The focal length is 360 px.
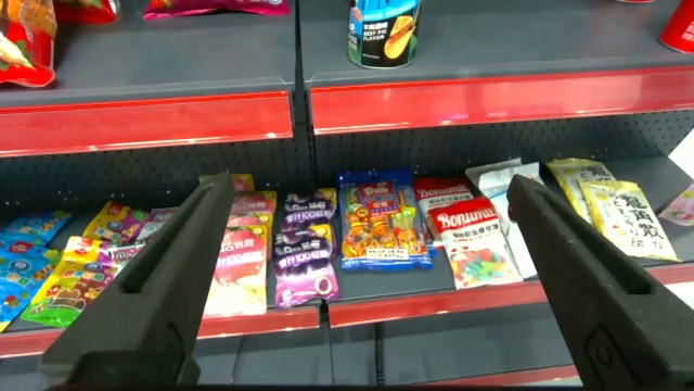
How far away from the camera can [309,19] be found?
1.324 ft

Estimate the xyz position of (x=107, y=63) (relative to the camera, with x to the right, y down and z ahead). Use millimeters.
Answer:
(-234, -136, 331)

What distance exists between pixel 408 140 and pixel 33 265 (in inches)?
30.46

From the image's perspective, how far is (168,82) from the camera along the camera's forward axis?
0.985ft

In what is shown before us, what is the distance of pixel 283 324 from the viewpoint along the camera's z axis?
0.61m

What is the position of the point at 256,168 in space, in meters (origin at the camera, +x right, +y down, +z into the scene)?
(-0.202, -0.076, 0.747)

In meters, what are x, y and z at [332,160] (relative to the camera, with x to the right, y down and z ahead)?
(-0.041, -0.095, 0.755)

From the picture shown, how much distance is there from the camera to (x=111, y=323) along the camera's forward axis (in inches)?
2.67

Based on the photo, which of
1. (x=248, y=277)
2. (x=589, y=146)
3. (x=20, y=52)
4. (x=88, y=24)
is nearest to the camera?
(x=20, y=52)

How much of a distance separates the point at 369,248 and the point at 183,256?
564mm

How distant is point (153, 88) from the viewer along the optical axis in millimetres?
293

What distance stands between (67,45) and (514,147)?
80.3 centimetres

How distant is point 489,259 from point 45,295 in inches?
31.73

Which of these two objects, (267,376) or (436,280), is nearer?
(436,280)

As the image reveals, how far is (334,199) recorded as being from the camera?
73.7 cm

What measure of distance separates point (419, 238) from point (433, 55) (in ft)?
1.29

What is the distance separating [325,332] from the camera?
3.192 ft

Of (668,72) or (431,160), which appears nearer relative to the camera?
(668,72)

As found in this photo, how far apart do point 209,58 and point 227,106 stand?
78 mm

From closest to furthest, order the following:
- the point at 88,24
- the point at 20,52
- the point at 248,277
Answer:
the point at 20,52 < the point at 88,24 < the point at 248,277

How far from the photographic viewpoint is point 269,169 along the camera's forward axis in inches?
29.66

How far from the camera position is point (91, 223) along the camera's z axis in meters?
0.71

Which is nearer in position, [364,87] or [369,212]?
[364,87]
